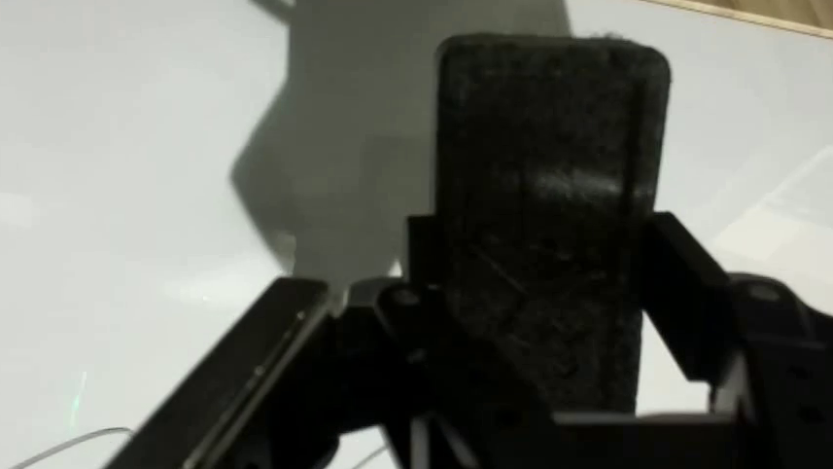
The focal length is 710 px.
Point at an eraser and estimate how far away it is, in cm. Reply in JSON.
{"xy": [551, 137], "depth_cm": 16.2}
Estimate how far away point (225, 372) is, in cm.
10.1
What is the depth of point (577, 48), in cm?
16.0
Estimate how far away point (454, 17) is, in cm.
46.9
